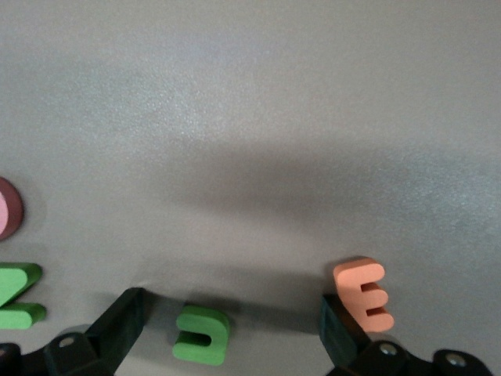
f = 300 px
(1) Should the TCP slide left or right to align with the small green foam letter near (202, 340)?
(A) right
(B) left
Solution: (B)
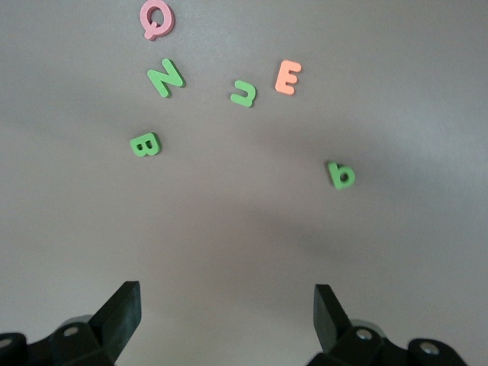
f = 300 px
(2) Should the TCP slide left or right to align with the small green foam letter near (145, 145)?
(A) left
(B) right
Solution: (A)
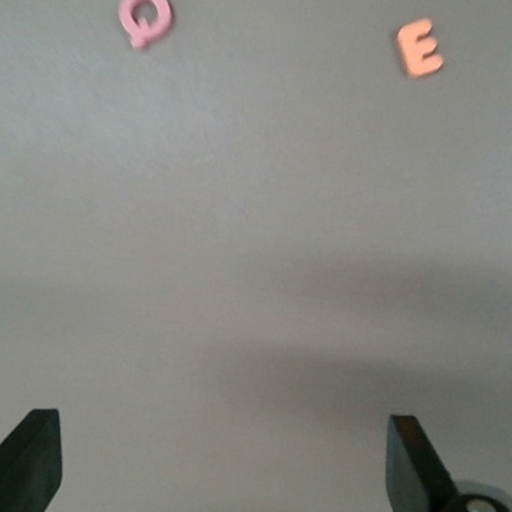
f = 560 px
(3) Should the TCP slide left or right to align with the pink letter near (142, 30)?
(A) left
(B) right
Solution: (A)
